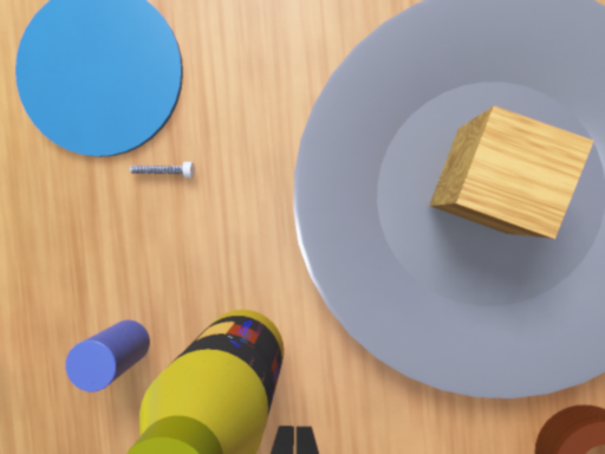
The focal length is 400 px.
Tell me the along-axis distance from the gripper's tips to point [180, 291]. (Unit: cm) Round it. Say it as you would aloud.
ten centimetres
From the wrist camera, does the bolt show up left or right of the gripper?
left
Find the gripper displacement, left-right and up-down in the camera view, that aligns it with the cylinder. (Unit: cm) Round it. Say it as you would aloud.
left by ten centimetres / up by one centimetre
